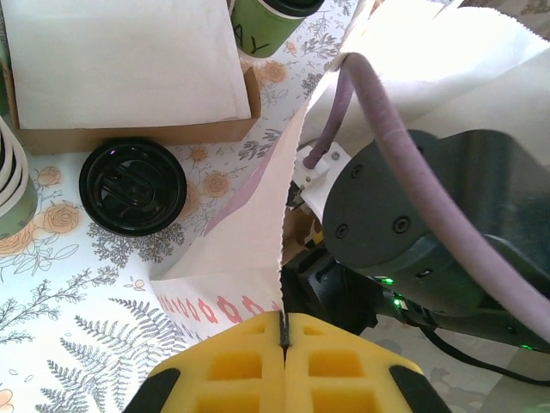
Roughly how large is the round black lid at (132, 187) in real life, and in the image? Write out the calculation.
True size ≈ 8.9 cm
Edge pixels: (132, 138), (132, 236)
Size in pixels = 236 - 138 = 98 px
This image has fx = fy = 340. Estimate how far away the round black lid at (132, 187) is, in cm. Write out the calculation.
Distance = focal length × true size / size in pixels = 340 × 8.9 / 98 = 30.9 cm
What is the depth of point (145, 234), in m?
0.301
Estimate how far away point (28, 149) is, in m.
0.285
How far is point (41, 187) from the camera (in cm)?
29.7
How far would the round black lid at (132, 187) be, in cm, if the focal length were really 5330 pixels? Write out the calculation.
Distance = focal length × true size / size in pixels = 5330 × 8.9 / 98 = 484.1 cm
